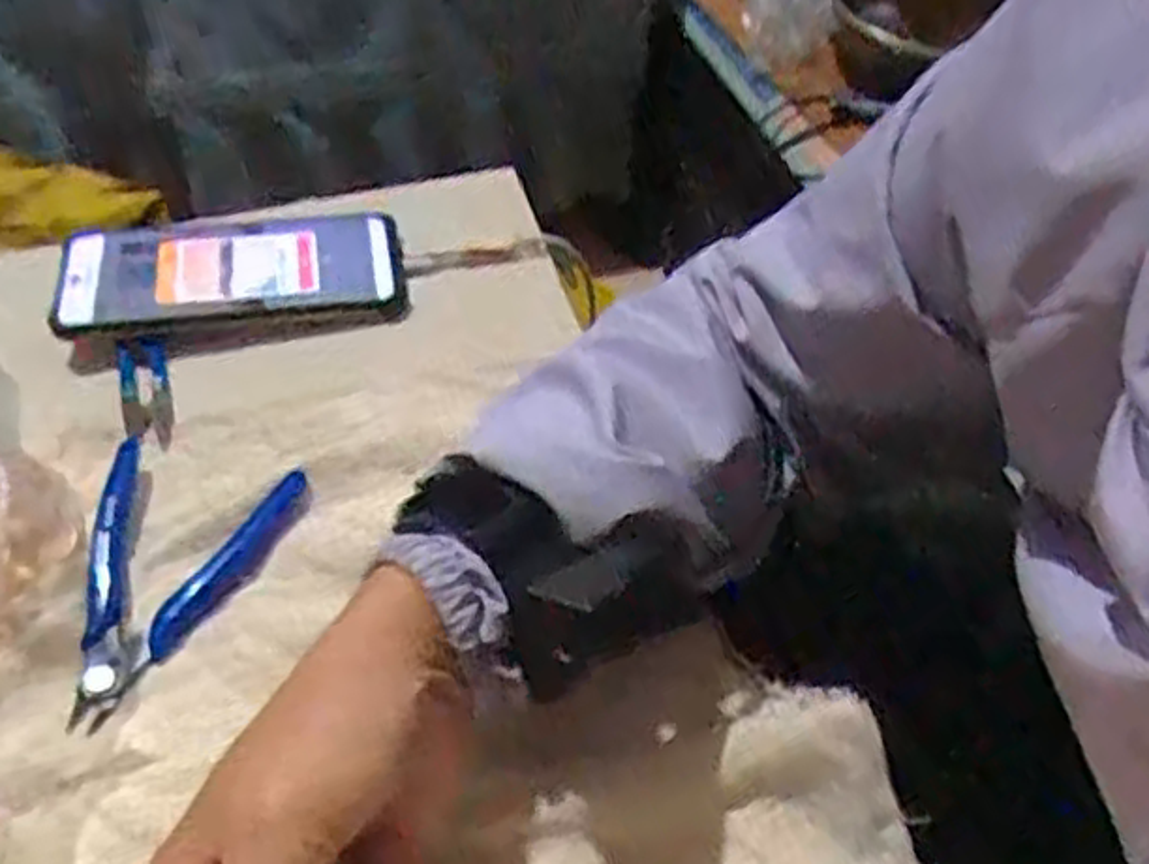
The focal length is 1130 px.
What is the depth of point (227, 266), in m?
0.542
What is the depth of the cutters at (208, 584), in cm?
42.5
